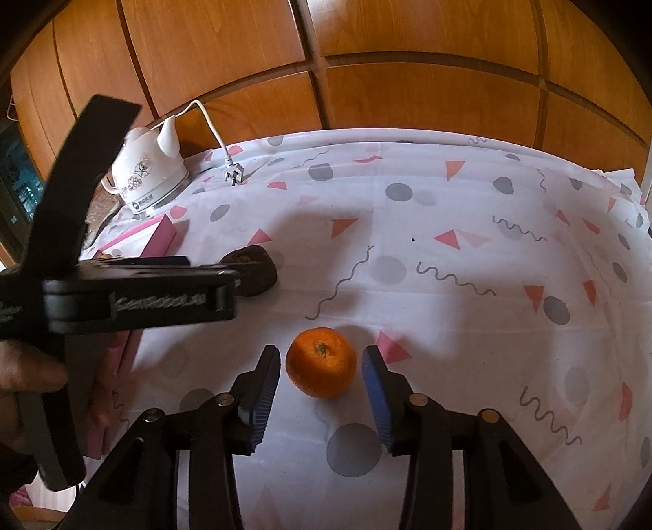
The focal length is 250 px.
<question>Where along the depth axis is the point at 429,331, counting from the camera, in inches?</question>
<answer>approx. 6.0 in</answer>
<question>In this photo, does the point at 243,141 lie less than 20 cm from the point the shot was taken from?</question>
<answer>no</answer>
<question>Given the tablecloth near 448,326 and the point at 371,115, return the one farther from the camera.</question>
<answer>the point at 371,115</answer>
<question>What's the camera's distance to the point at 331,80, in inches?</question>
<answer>approx. 12.0 in</answer>
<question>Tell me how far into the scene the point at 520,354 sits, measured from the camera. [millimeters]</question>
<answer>approx. 125 mm</answer>
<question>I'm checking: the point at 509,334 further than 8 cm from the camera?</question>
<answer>yes</answer>
